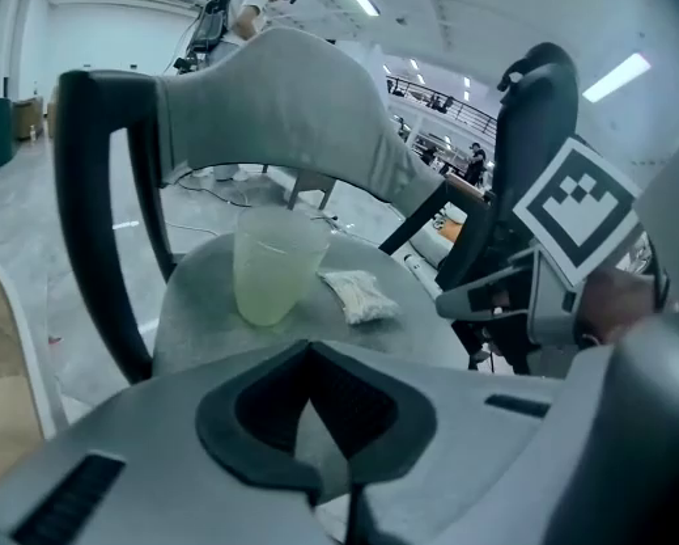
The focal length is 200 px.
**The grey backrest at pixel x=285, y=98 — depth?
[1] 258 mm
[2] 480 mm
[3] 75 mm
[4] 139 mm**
[1] 258 mm

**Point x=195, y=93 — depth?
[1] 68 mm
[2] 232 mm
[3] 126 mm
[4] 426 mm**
[3] 126 mm

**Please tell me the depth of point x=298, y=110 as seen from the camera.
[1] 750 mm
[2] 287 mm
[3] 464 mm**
[2] 287 mm

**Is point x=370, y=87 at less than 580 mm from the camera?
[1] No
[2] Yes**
[2] Yes

